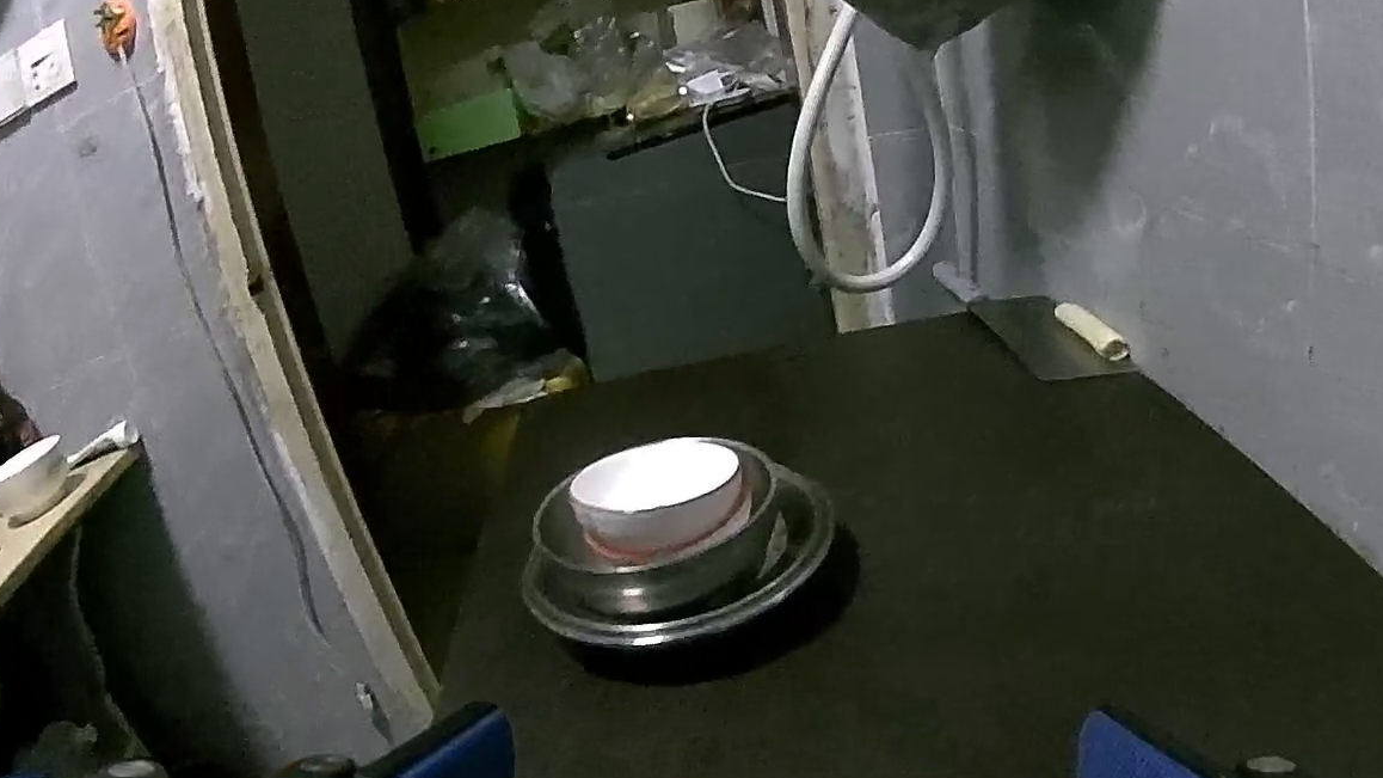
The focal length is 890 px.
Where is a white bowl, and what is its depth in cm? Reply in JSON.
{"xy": [662, 495], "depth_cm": 42.2}
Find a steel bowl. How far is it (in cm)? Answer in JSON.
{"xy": [721, 565], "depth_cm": 42.1}
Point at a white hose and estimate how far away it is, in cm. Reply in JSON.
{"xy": [907, 263], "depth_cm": 93.7}
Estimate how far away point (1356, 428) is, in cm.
39.6
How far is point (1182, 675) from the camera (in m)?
0.360
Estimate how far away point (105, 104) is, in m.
0.742
